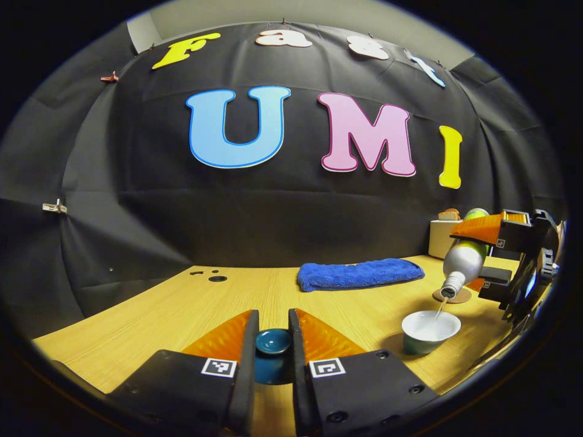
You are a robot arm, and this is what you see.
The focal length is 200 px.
Give the pixel coordinates of a dark blue teacup lid.
(273, 347)
Check whether the camera can see a folded blue towel. Answer yes or no.
Yes
Where in the image can you see the table?
(177, 315)
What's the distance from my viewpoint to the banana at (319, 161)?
No banana in view, so I can't say.
